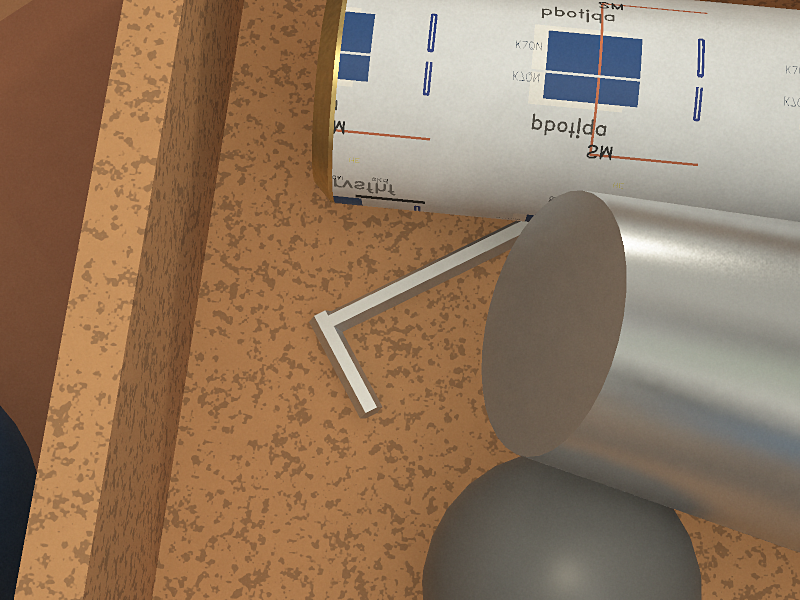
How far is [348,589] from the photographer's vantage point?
341 mm

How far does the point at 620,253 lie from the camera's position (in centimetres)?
26.4

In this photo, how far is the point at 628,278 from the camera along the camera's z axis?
0.260 metres

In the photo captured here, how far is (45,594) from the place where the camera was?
10.60 inches

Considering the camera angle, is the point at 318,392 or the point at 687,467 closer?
the point at 687,467

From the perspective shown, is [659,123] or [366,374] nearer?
[659,123]

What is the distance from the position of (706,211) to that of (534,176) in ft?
0.175

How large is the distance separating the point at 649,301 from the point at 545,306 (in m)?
0.028

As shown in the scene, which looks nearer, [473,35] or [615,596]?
[615,596]

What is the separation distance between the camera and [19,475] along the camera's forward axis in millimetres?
331

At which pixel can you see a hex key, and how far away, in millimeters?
[391,297], 358 millimeters

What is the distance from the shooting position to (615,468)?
0.897 feet

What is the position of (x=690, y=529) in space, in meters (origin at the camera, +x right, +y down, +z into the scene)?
(0.066, 0.052, 0.346)

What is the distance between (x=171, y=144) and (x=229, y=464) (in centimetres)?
8.0

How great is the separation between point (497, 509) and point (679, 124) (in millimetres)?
91

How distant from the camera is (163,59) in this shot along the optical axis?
30.4 centimetres

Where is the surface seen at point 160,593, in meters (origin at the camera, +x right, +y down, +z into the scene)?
(-0.053, 0.065, 0.341)

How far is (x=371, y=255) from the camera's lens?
36.7 centimetres
